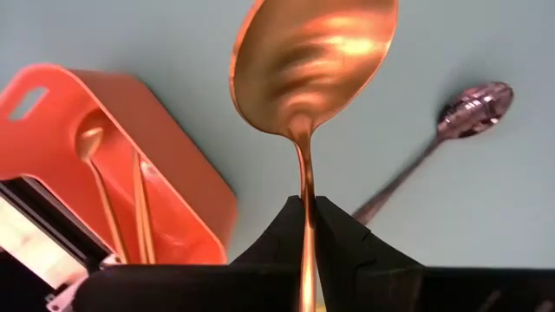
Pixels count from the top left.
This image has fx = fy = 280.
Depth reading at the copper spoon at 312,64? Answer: 10.4 centimeters
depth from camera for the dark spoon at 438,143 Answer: 23.5 centimeters
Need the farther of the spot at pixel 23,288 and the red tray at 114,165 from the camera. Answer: the spot at pixel 23,288
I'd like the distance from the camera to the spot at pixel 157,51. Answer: 24.2 centimeters
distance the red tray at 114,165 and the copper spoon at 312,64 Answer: 25.7 centimeters
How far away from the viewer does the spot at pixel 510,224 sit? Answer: 25.2 centimeters
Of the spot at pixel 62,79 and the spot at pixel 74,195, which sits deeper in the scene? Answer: the spot at pixel 74,195
